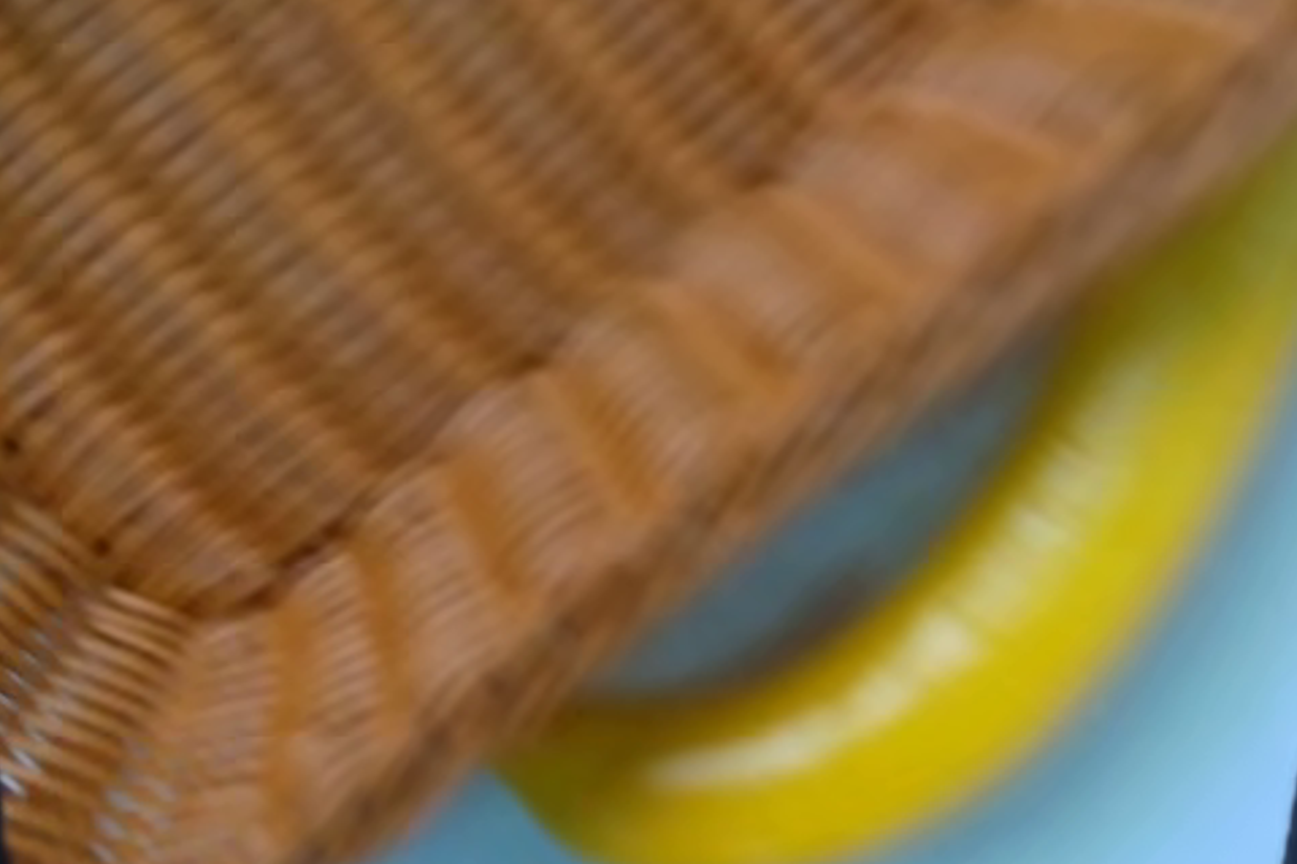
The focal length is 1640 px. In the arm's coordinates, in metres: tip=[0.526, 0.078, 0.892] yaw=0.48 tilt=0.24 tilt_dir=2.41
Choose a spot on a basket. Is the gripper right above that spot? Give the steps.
Basket: at (610, 402)
Going straight down, the gripper lands at: (644, 487)
Error right in the picture: about -0.006 m
Error up in the picture: about 0.001 m
Picture right, in the arm's axes = (cos(yaw), sin(yaw)) = (cos(0.48), sin(0.48)) = (0.887, 0.462)
Picture up, in the arm's axes = (-sin(yaw), cos(yaw)) = (-0.462, 0.887)
Move = error right * picture right + error up * picture up = -0.006 * (0.887, 0.462) + 0.001 * (-0.462, 0.887) = (-0.006, -0.002) m
Goal = tip + move = (0.526, 0.078) + (-0.006, -0.002) = (0.520, 0.076) m
Distance to move = sqrt((-0.006)^2 + (-0.002)^2) = 0.006 m
Lined up (within 0.02 m)? 0.006 < 0.02, so yes
